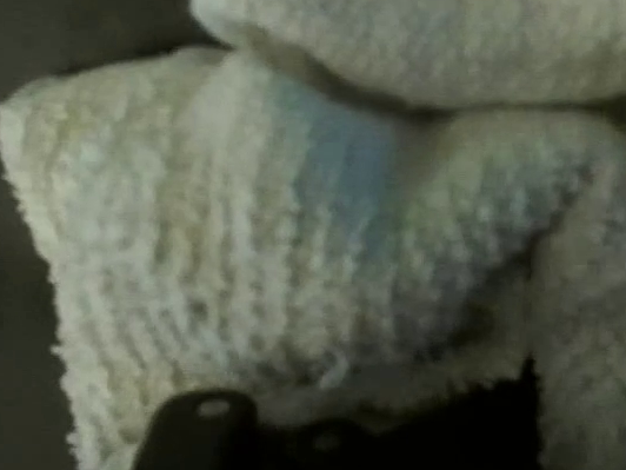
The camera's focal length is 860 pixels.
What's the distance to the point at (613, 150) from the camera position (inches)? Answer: 4.2 in
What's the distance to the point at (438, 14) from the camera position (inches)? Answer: 4.4 in
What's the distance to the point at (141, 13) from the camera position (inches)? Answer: 5.7 in
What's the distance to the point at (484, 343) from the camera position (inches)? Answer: 4.7 in
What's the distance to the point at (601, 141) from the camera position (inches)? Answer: 4.3 in
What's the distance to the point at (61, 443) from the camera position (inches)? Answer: 7.3 in
